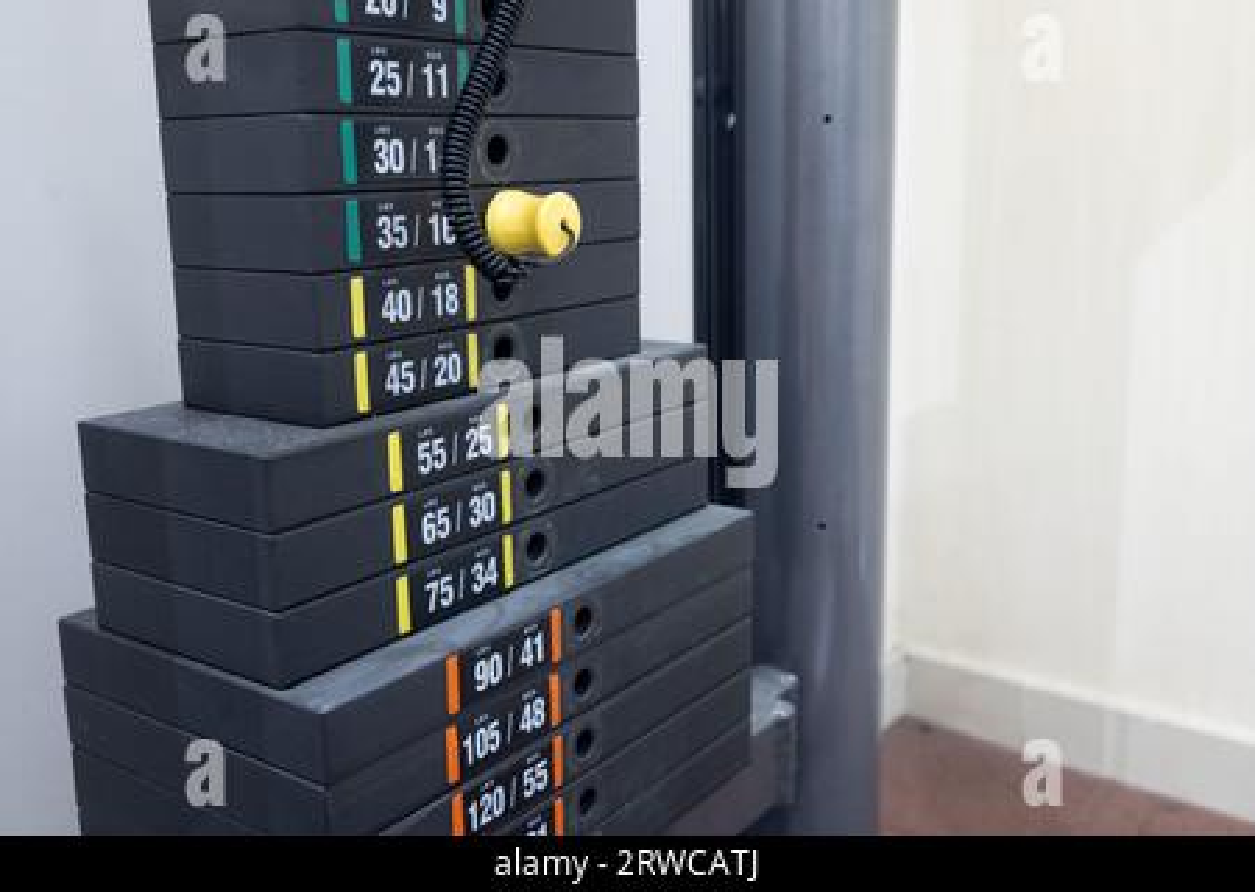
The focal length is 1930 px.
Depth reading at the number label on weight plate located at 414,302? Round it. Answer in a sentence. The number label on weight plate located at 414,302 sits about 83 centimeters away.
Please tell me the depth of the yellow selector pin as seen from the camera. Round it. Tell me briefly. Roughly 83 centimeters.
Could you estimate how far pixel 191,662 is from the camera? Round it. Tell me briefly. Looks like 82 centimeters.
